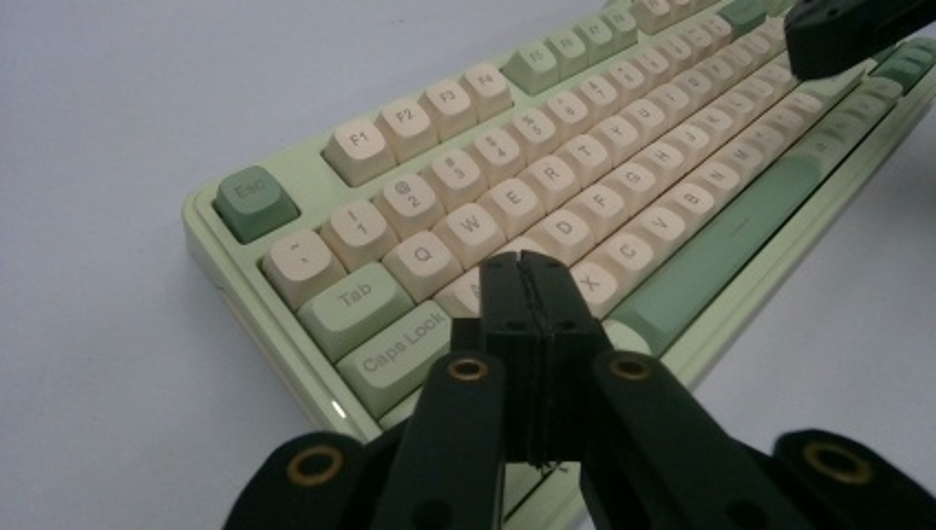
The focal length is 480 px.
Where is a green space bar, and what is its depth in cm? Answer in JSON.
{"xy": [658, 312], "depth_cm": 14.2}
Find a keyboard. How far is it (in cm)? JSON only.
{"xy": [628, 149], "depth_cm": 18.2}
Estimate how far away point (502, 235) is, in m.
0.153
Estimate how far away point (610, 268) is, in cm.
14.8
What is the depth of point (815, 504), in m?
0.051
